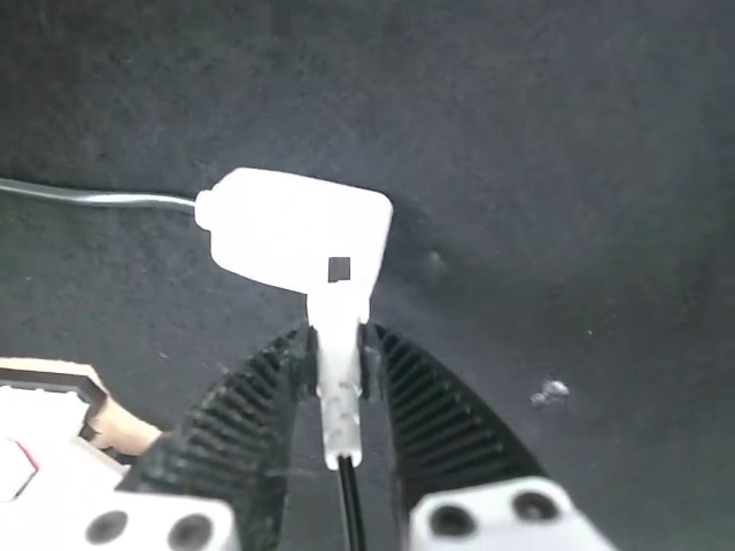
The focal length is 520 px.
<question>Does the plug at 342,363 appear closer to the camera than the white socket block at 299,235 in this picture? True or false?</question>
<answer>True.</answer>
